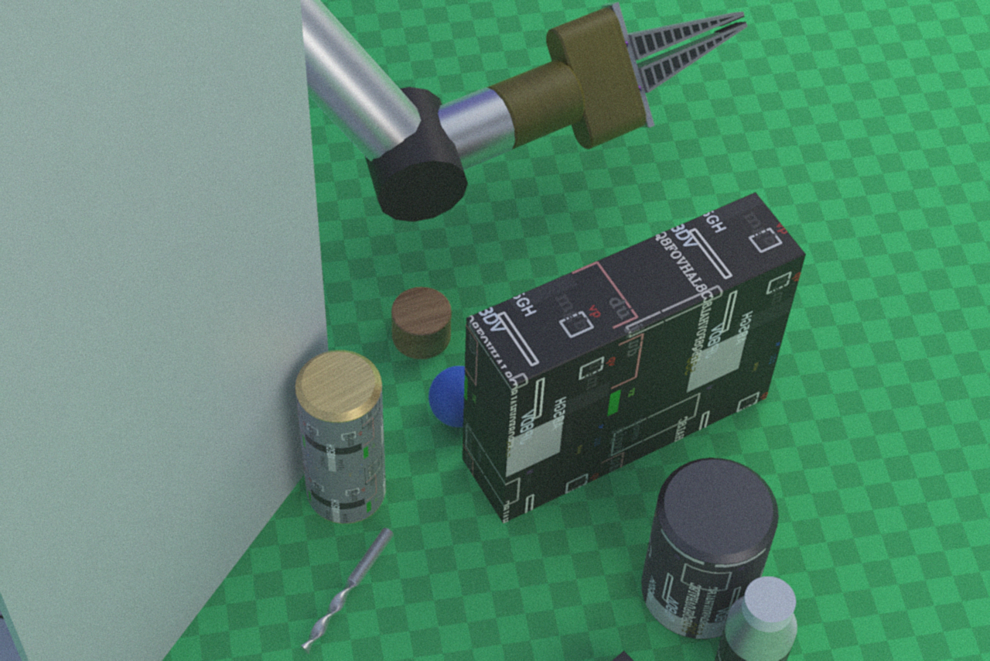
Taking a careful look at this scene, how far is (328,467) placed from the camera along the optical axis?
1.16 metres

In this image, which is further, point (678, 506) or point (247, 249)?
point (678, 506)

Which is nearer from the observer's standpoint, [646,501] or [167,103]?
[167,103]

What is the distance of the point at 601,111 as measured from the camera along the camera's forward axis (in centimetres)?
132.7

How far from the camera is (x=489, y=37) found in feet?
4.87

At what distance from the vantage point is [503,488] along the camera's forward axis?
1.19 meters

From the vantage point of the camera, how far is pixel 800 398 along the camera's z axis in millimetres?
1291

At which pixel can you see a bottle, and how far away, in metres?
(760, 624), 1.077 metres

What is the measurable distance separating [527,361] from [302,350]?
5.69 inches

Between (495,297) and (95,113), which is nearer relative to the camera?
(95,113)

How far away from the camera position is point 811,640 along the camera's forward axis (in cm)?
118.4

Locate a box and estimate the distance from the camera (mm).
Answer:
(626, 354), 1134 mm

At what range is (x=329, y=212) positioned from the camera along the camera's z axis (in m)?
1.38

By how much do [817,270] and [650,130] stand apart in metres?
0.18

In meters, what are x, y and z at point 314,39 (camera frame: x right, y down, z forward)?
(-0.117, -0.189, 1.193)

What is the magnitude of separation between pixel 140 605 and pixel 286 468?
0.16 m

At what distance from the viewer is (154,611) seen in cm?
111.5

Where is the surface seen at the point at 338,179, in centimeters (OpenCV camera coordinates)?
(-11.9, -11.5, 139.4)

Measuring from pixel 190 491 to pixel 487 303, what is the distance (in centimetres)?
32.4
